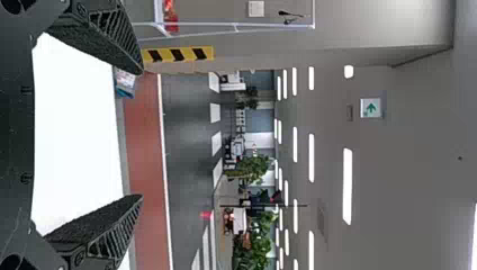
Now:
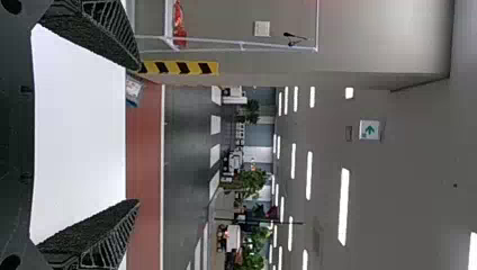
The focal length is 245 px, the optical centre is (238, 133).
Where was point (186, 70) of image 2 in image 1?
[180, 57]
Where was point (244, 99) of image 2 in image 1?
[243, 85]
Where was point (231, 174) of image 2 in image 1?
[233, 162]
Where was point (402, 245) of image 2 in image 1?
[406, 221]
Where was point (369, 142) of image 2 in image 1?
[371, 120]
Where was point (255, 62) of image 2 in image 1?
[251, 44]
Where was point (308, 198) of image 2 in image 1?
[312, 180]
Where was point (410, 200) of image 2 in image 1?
[413, 176]
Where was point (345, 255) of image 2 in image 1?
[350, 233]
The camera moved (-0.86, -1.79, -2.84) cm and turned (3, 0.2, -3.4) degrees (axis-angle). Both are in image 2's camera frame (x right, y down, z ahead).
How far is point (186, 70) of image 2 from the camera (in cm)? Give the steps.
Same point in image 1: (180, 57)
Lens distortion: small
Without the rotation = (180, 57) rotated by (-3, -0.2, 3.4) degrees = (184, 68)
Shift in x = 184 - 186 = -2 px, too small to triangulate
Estimated depth ≈ 210.2 cm
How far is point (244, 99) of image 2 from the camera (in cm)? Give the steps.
Same point in image 1: (243, 85)
Lens distortion: small
Without the rotation = (243, 85) rotated by (-3, -0.2, 3.4) degrees = (245, 99)
Shift in x = 245 - 244 = 1 px, too small to triangulate
Estimated depth ≈ 921.1 cm
